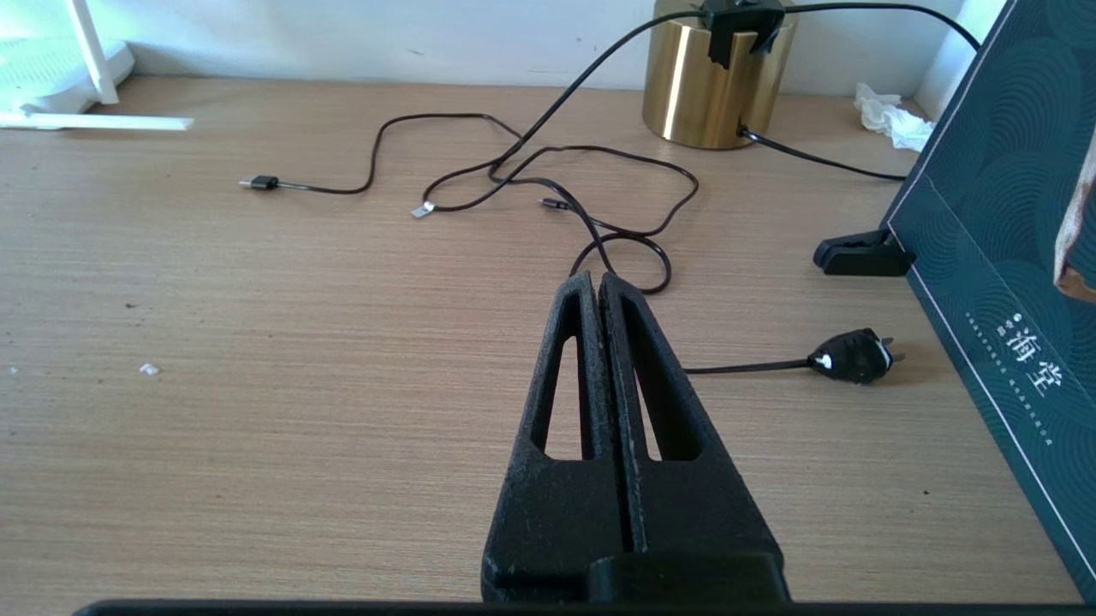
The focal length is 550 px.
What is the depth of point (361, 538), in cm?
26.6
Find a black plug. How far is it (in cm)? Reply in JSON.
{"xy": [852, 356], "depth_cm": 34.5}
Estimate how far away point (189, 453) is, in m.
0.297
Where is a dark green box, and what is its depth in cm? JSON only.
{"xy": [1010, 256], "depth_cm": 31.9}
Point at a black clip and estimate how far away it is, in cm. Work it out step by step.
Pixel: (860, 256)
Edge pixels: (814, 252), (908, 252)
Apparent size = 908 - 814 = 94 px
Actual size ≈ 7.4 cm
Distance from the camera = focal length * actual size / apparent size = 550 * 7.4 / 94 = 43.3 cm
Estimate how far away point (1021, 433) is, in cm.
30.4
